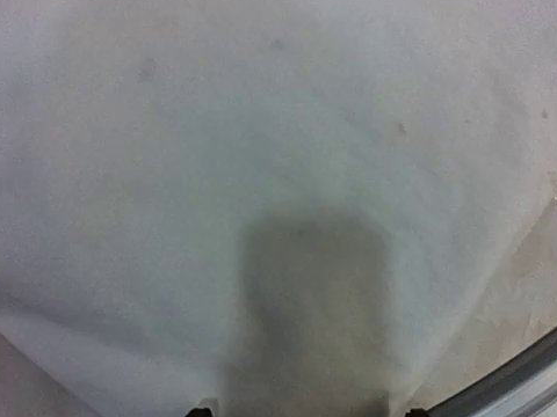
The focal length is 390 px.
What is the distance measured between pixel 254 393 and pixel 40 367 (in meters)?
0.081

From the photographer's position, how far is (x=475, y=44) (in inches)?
4.21

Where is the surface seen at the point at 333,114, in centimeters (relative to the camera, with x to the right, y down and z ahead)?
(1.6, -2.8, 11.2)

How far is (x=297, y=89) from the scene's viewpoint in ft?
0.366

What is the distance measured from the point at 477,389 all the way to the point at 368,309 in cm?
5.6

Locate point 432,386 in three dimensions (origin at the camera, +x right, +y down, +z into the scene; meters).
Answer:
(0.052, 0.061, 0.118)

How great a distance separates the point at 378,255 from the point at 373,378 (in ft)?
0.128

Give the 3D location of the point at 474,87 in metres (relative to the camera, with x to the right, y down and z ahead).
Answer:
(0.060, -0.038, 0.108)

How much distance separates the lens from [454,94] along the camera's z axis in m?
0.108

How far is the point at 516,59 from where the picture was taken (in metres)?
0.104

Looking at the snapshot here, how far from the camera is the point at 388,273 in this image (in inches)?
4.46

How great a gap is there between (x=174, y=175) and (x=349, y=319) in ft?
0.221

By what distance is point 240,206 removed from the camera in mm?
115

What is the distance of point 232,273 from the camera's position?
115 millimetres

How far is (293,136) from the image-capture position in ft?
0.372

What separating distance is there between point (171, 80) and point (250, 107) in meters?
0.026

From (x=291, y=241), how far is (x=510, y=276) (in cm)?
7.5

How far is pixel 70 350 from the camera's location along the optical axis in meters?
0.116
